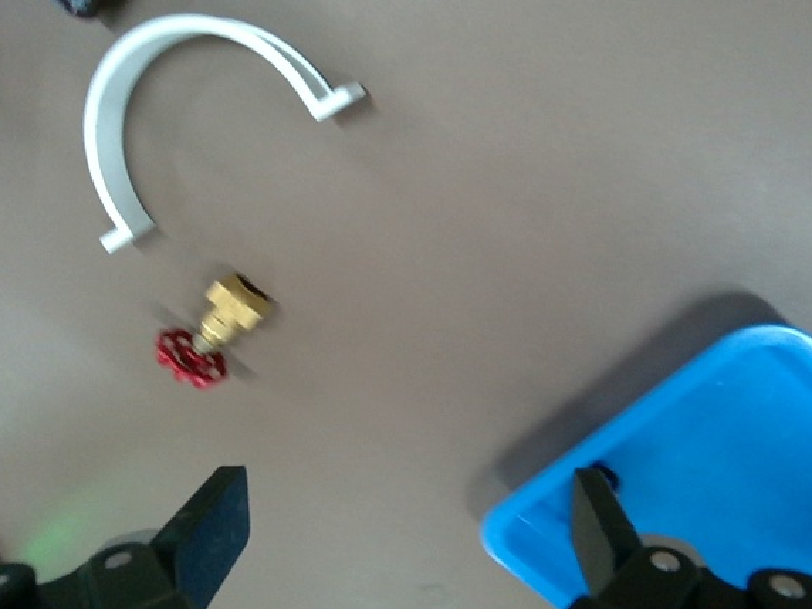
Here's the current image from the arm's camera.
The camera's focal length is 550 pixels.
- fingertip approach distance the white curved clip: 16.3 cm
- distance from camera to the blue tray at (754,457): 37.7 cm
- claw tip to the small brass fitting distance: 23.7 cm
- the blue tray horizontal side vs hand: Right
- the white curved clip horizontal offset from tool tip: 16.8 cm to the left
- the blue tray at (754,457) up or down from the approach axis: Down
